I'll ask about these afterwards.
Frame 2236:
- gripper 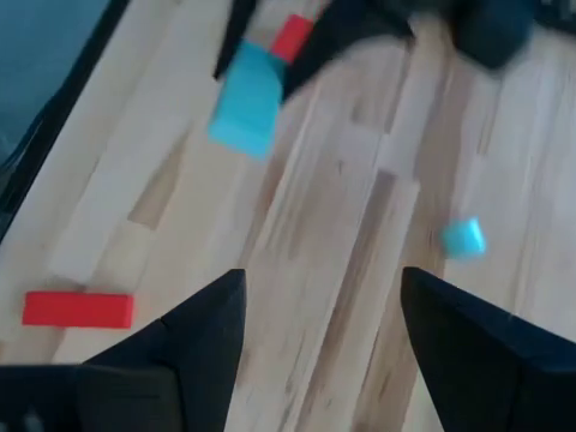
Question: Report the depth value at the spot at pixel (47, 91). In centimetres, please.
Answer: 40.7 cm

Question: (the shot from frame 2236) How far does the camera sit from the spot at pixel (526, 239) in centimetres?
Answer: 37.5 cm

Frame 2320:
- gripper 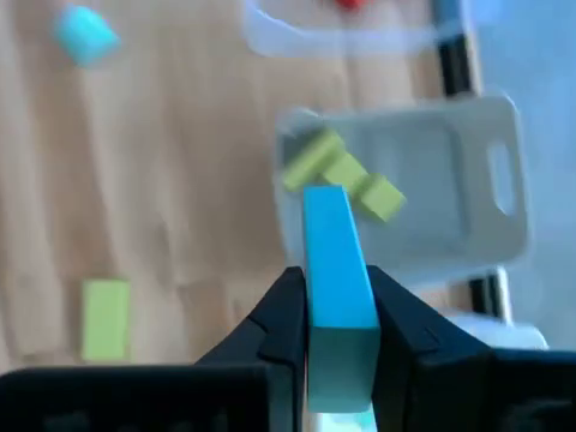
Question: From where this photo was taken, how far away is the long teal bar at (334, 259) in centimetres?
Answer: 9.5 cm

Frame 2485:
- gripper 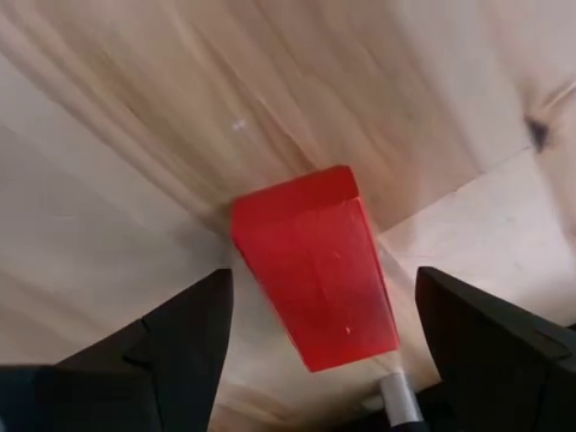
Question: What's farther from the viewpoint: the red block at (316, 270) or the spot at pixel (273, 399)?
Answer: the spot at pixel (273, 399)

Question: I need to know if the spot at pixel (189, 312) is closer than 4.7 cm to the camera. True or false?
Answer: false

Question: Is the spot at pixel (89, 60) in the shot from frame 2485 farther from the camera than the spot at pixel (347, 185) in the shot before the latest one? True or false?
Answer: false

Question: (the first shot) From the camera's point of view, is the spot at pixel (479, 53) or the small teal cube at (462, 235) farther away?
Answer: the small teal cube at (462, 235)

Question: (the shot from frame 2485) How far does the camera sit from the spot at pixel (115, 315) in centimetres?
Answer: 12.0 cm

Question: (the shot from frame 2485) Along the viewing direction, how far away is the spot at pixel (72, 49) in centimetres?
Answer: 7.5 cm

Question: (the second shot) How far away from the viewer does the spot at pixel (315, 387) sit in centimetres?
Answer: 8.3 cm

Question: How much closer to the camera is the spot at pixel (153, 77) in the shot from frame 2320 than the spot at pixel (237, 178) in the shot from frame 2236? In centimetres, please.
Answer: 6.6 cm

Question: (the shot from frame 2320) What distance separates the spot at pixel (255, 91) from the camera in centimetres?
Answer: 34.0 cm

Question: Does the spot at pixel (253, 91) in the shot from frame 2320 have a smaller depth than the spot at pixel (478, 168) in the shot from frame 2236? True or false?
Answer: true

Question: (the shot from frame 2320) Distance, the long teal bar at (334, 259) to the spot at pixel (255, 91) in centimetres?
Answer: 27.5 cm

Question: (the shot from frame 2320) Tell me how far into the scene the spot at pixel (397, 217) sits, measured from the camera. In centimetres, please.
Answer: 36.7 cm

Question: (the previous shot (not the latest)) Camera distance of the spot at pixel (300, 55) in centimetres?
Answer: 34.8 cm

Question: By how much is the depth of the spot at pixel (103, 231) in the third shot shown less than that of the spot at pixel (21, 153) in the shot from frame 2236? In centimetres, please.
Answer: 28.8 cm

